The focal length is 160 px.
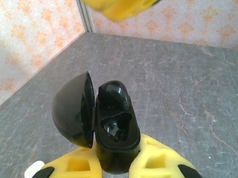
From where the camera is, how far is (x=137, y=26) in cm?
73.7

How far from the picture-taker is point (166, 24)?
673 millimetres

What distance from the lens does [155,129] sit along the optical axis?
1.307 feet

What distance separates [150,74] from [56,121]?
49.2cm

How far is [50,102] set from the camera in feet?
1.658

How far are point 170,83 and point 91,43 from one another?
1.362 ft

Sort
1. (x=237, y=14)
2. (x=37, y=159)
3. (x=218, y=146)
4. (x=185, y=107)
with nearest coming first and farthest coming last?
(x=218, y=146) < (x=37, y=159) < (x=185, y=107) < (x=237, y=14)

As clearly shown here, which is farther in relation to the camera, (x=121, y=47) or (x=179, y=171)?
(x=121, y=47)

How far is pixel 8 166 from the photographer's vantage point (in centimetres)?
37.6

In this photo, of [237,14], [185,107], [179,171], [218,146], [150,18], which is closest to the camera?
[179,171]

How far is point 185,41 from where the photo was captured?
688 millimetres

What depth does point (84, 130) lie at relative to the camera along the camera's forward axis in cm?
6.5

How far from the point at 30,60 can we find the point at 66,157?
644mm

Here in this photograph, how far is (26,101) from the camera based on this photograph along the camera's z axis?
1.719 ft

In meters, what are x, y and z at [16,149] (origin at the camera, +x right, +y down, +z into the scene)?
(-0.267, 0.158, 0.405)

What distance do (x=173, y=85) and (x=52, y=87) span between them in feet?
1.337

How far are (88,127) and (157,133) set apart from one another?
13.77 inches

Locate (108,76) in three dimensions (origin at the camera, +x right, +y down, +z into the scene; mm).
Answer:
(-38, -42, 557)

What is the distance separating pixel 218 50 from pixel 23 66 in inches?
28.41

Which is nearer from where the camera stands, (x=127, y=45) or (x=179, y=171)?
(x=179, y=171)

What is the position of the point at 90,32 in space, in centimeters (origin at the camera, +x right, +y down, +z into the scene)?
(-14.4, -29.2, 81.4)

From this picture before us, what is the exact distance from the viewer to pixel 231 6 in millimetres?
542

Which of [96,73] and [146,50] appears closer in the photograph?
[96,73]
